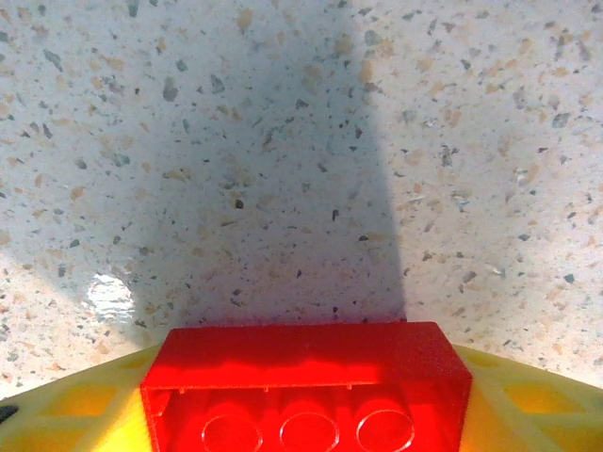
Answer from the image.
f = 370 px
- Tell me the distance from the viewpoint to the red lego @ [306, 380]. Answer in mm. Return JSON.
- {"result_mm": 71}
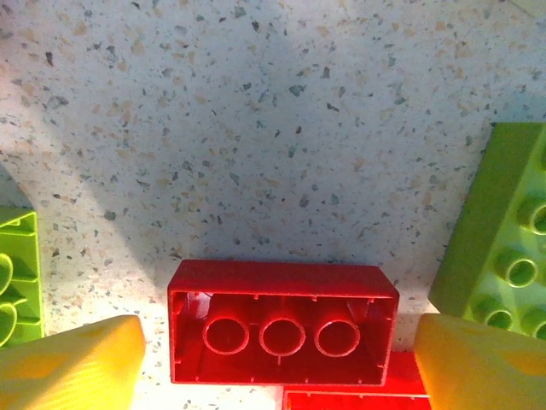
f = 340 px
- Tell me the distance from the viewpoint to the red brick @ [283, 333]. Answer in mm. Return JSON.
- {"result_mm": 100}
